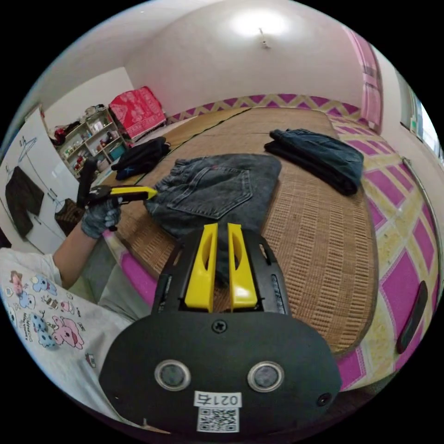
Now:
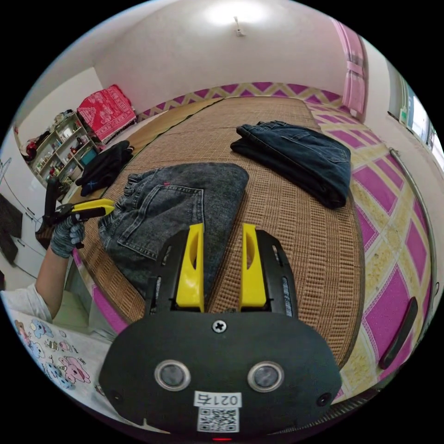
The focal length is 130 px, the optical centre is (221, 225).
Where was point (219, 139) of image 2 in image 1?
[253, 142]
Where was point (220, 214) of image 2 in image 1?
[263, 186]
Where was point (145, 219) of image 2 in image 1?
[195, 190]
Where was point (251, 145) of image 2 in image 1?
[282, 146]
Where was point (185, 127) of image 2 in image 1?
[219, 131]
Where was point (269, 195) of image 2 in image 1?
[297, 182]
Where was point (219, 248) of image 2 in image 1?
[263, 207]
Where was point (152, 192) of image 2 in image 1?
[203, 171]
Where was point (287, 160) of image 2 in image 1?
[311, 158]
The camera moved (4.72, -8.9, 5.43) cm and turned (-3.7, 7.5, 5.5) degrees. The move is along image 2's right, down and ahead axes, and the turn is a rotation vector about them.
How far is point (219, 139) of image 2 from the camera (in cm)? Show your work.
Match in image 1: (253, 142)
Lens distortion: too large to triangulate
Depth ~ 45.5 cm
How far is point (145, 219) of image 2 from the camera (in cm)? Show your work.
Match in image 1: (195, 190)
Lens distortion: too large to triangulate
Depth ~ 25.4 cm
